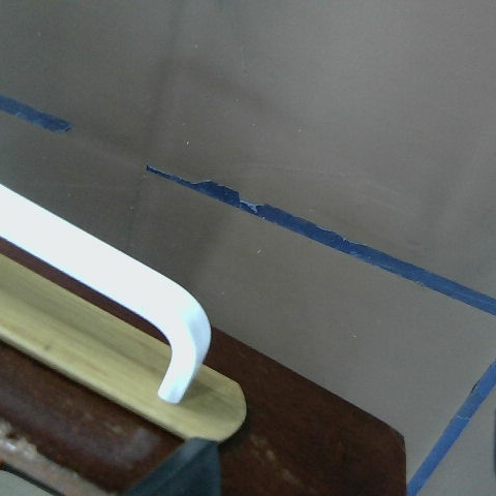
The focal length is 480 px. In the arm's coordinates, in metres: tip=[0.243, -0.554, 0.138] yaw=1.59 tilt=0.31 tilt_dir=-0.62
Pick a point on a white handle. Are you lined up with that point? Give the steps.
White handle: at (7, 214)
Spot straight below the gripper: (370, 263)
Error right in the image: about -0.100 m
Error up in the image: about 0.072 m
Image right, in the arm's axes = (cos(yaw), sin(yaw)) = (cos(1.59), sin(1.59)) = (-0.019, 1.000)
Image up, in the arm's axes = (-sin(yaw), cos(yaw)) = (-1.000, -0.019)
Move = error right * image right + error up * image up = -0.100 * (-0.019, 1.000) + 0.072 * (-1.000, -0.019) = (-0.070, -0.101) m
Goal = tip + move = (0.243, -0.554) + (-0.070, -0.101) = (0.173, -0.655) m
Distance to move = sqrt((-0.070)^2 + (-0.101)^2) = 0.123 m
Lined up (within 0.02 m)? 0.123 >= 0.02, so no
